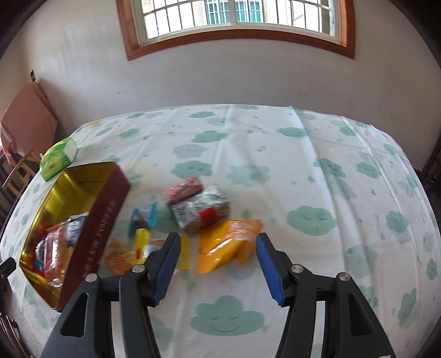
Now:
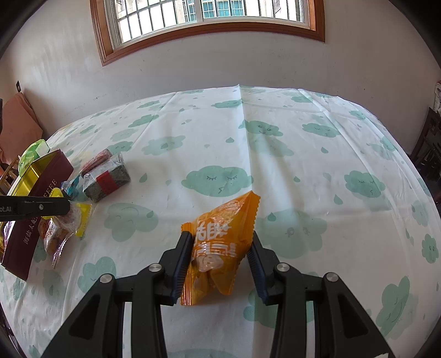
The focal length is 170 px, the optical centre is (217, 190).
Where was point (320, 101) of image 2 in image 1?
[361, 134]
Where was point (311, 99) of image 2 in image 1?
[354, 130]
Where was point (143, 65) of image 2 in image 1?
[173, 63]
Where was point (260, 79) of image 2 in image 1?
[291, 90]
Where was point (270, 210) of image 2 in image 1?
[349, 245]
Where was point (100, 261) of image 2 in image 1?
[220, 300]
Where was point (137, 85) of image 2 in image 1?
[165, 84]
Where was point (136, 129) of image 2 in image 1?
[204, 146]
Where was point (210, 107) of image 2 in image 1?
[277, 133]
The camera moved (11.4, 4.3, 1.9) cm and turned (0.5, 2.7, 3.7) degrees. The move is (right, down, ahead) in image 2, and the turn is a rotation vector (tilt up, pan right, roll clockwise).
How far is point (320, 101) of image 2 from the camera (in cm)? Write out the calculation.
In image 1: (361, 134)
Lens distortion: too large to triangulate
Depth ≈ 31.6 cm
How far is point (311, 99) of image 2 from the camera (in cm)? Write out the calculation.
In image 1: (354, 130)
Lens distortion: too large to triangulate
Depth ≈ 32.3 cm
